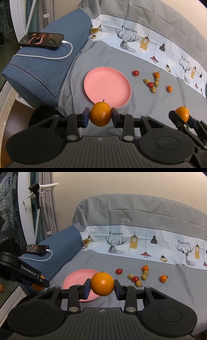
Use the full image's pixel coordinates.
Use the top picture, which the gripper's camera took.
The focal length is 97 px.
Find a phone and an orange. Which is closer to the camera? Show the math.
Phone: at (41, 40), depth ≈ 24.3 cm
Orange: at (100, 114), depth ≈ 13.1 cm
Depths: 13.1 < 24.3
Answer: orange
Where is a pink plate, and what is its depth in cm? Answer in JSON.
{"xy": [107, 85], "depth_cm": 40.6}
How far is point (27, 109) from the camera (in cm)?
65.1
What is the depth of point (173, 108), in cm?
41.9
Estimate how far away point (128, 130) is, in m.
0.070
